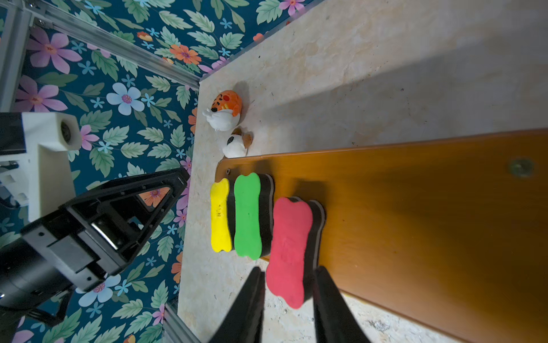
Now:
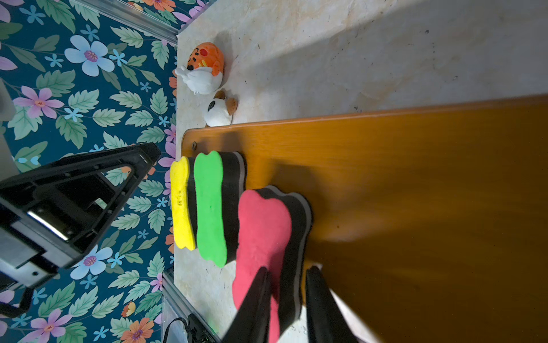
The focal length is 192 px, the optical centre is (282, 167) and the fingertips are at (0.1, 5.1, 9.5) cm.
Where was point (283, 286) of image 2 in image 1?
[306, 263]
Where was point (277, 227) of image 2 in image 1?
[302, 220]
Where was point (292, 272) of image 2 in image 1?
[312, 254]
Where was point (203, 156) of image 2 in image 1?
[243, 177]
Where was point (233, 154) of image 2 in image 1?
[265, 175]
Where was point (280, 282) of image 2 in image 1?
[304, 259]
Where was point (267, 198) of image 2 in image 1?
[295, 201]
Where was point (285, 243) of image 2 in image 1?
[308, 232]
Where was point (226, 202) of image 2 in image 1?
[261, 209]
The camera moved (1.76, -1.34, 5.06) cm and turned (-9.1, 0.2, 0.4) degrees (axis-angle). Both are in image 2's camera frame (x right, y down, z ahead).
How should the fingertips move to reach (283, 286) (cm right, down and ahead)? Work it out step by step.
Match in image 1: (306, 263)
Lens distortion: small
Corrected for the turn = (306, 263) rotated by (9.1, -0.2, -0.4) degrees = (304, 227)
Shift in y = 227 − 286 = -59 px
Pixels from centre = 227 − 167 = 60 px
Depth = (focal length × move down − pixels from centre × move ahead) ÷ shift = (192 × (-1.34) − 60 × 5.06) ÷ (-59) = (-257.28 − 303.6) ÷ (-59) = -560.88 ÷ (-59) = 9.5 cm
Right of the camera ≈ 0.0 cm
Down from the camera ≈ 5.5 cm
Offset = (right, down, depth) − fingertips = (0.0, 5.5, 9.5) − (0.1, 5.1, 9.5) = (-0.1, 0.4, 0.0) cm
If I closed now, would that point be between the fingertips? yes
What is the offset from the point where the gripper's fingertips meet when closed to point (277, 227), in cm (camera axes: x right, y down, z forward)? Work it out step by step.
Match in image 1: (302, 220)
Lens distortion: small
Corrected for the turn = (302, 220) rotated by (9.1, -0.2, -0.4) degrees = (301, 188)
Shift in y = 188 − 227 = -39 px
Pixels from centre = 188 − 167 = 21 px
Depth = (focal length × move down − pixels from centre × move ahead) ÷ shift = (192 × (-1.34) − 21 × 5.06) ÷ (-39) = (-257.28 − 106.26) ÷ (-39) = -363.54 ÷ (-39) = 9.3 cm
Right of the camera ≈ -0.2 cm
Down from the camera ≈ 2.7 cm
Offset = (right, down, depth) − fingertips = (-0.2, 2.7, 9.3) − (0.1, 5.1, 9.5) = (-0.3, -2.4, -0.2) cm
If I closed now, would that point be between the fingertips? no
